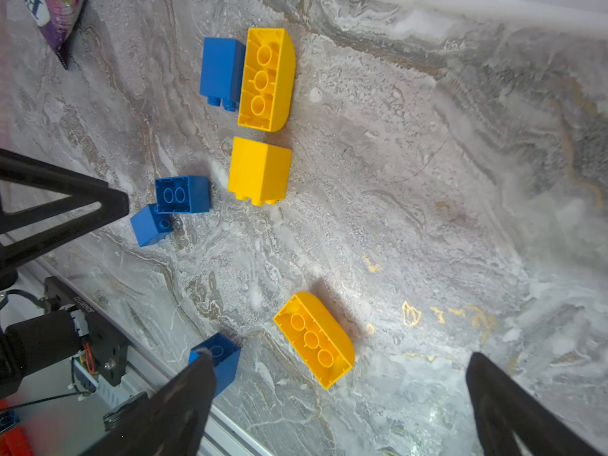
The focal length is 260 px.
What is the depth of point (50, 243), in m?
0.150
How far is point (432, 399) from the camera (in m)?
0.185
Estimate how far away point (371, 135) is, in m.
0.182
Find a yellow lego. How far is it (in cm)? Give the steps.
Location: (269, 72)
Endpoints: (243, 76), (293, 82)
Size in the image = sqrt((293 - 243)^2 + (82 - 76)^2) = 50 px
True size: about 3.8 cm
Depth = focal length * true size / size in the image = 260 * 3.8 / 50 = 19.8 cm
